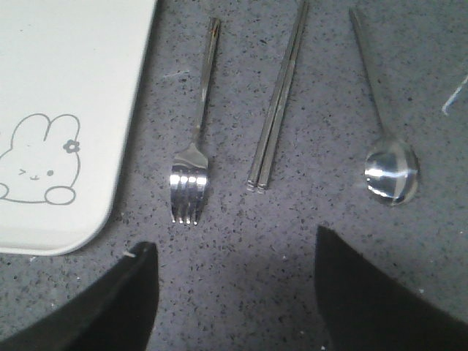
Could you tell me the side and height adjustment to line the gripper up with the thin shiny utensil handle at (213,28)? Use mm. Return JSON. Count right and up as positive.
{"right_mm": -20, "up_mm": 73}
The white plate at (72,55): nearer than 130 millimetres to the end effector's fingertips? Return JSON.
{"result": false}
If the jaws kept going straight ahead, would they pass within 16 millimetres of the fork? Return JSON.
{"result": false}
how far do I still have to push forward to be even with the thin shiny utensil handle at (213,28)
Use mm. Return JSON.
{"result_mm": 235}
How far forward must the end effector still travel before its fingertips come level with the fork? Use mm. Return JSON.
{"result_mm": 129}
